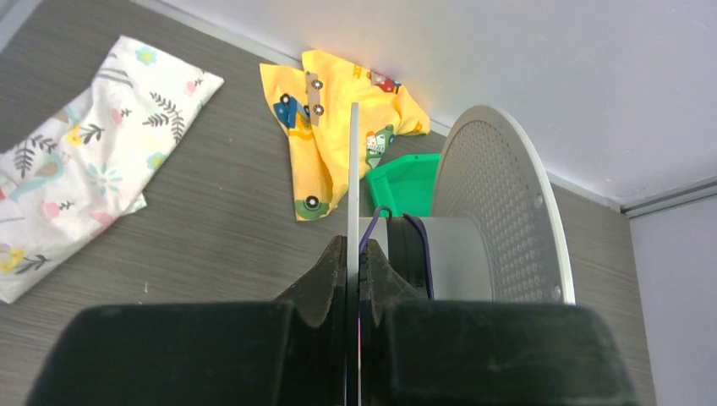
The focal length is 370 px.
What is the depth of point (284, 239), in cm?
48.4
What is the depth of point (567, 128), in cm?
64.1
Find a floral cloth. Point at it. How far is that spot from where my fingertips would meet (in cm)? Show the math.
Where the fingertips would meet: at (352, 249), depth ≈ 14.9 cm
Floral cloth: at (76, 178), depth ≈ 39.0 cm
Forward = object depth - fingertip depth = 39.0 - 14.9 = 24.1 cm
Right of the fingertips ≈ -30.2 cm
Down from the fingertips ≈ -4.7 cm
Distance = √(forward² + right² + down²) = √(24.1² + (-30.2)² + (-4.7)²) = 38.9 cm
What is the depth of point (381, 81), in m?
0.60
